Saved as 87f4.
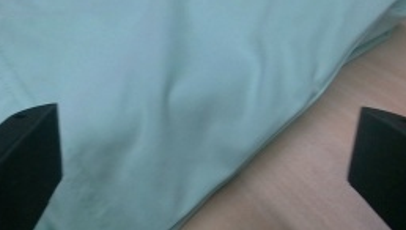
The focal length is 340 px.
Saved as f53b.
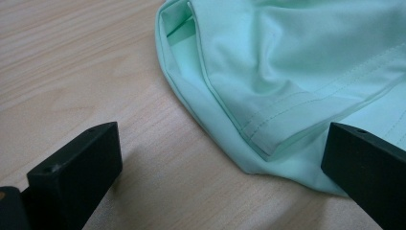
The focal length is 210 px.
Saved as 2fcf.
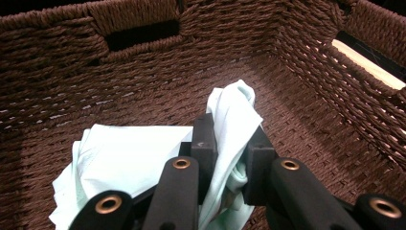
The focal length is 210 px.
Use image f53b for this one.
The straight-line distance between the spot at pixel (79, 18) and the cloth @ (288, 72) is 14.1cm.
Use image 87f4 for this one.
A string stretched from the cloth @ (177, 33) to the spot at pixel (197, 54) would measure 1.7cm.
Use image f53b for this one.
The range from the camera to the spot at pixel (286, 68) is 10.4cm.
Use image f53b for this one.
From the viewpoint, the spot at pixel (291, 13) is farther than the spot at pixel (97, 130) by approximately 3.1cm.
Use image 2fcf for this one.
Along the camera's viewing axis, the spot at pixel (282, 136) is 23.6cm out.
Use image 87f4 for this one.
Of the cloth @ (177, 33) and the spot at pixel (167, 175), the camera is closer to the spot at pixel (167, 175).
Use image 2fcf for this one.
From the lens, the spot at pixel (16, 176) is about 20.2cm away.
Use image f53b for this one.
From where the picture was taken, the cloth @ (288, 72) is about 10.4cm away.
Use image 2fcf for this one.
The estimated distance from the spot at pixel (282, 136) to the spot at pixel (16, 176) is 27.6cm.
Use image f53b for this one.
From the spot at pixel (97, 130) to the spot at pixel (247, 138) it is 5.9cm.
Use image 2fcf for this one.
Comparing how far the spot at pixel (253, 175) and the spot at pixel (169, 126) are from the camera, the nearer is the spot at pixel (253, 175).
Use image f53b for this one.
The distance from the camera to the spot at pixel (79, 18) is 14.2cm.
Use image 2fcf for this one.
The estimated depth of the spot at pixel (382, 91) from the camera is 19.8cm.
